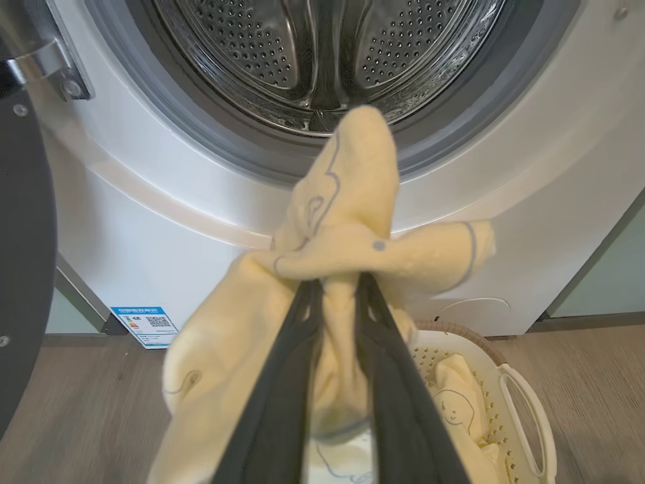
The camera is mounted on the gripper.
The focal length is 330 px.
> depth from camera for the garment seen at (343, 201)
[m] Digits only.
0.090
> depth from camera for the grey door seal seen at (209, 131)
[m] Digits only.
0.275
> depth from camera for the spot at (371, 212)
[m] Digits only.
0.090
> depth from camera for the spot at (124, 288)
[m] Digits only.
0.408
> depth from camera for the spot at (205, 277)
[m] Digits only.
0.392
> depth from camera for the spot at (523, 308)
[m] Digits only.
0.442
